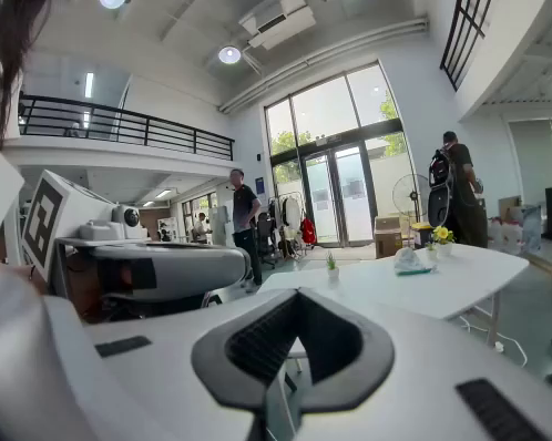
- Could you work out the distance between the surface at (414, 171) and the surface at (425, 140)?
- 0.65 m
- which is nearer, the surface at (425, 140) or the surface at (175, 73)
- The surface at (425, 140)
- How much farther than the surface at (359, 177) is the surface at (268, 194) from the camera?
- 1.09 m
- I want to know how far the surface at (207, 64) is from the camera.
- 3.52 m
